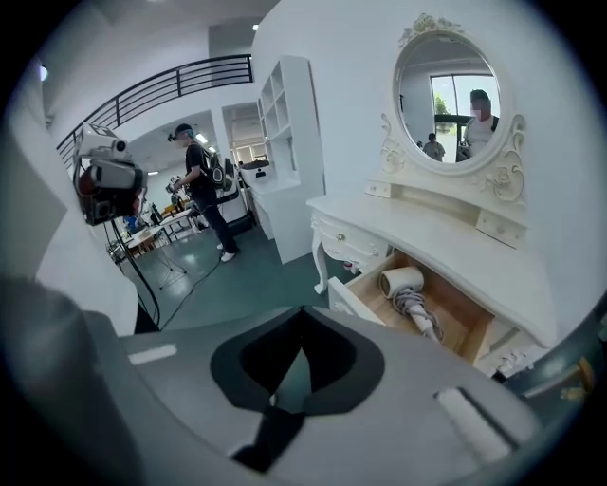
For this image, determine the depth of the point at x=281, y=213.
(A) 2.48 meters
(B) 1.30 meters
(B)
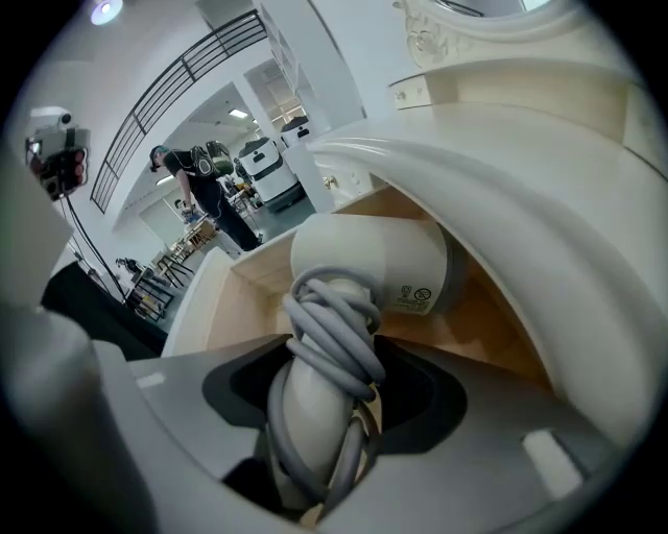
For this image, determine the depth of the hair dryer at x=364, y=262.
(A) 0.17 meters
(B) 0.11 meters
(B)
